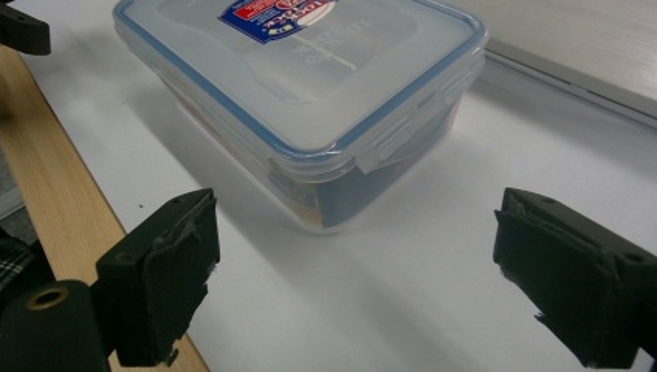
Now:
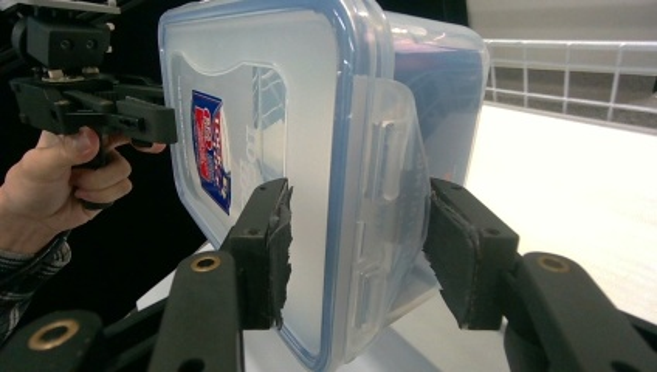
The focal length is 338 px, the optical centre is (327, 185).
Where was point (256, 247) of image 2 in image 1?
on the gripper
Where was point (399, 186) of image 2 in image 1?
moved
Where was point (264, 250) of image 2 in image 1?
on the gripper
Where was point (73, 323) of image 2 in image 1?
on the gripper
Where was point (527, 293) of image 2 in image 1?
on the gripper
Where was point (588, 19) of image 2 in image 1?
out of view
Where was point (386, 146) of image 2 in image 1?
moved
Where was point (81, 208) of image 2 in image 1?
out of view
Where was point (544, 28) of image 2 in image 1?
out of view
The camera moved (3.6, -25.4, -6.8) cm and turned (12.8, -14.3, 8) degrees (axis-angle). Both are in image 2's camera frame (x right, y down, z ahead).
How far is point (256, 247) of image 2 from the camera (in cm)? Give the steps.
In image 1: it moves with the camera, so can't triangulate
Estimated depth ≈ 7.1 cm
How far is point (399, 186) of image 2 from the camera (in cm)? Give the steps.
In image 1: it moved, so can't triangulate
Estimated depth ≈ 9.5 cm
